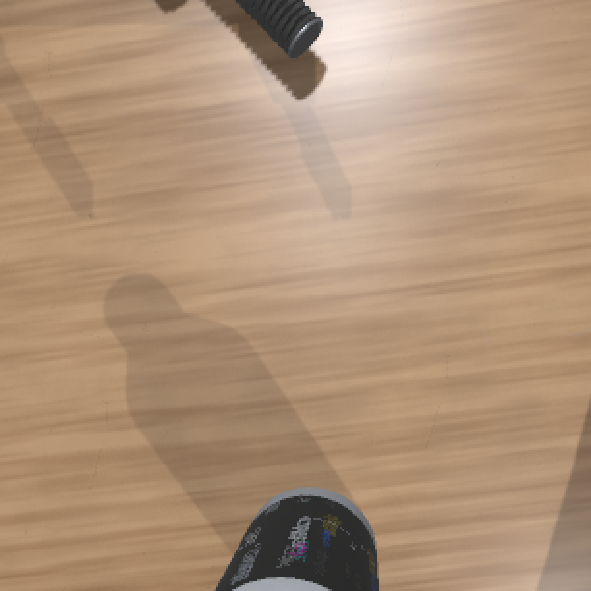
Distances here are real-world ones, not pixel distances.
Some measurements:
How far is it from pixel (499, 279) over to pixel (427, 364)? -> The Euclidean distance from pixel (499, 279) to pixel (427, 364) measures 2.0 inches.
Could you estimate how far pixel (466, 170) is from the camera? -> Along the camera's viewing axis, pixel (466, 170) is 12.3 inches out.
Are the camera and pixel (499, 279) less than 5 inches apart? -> no
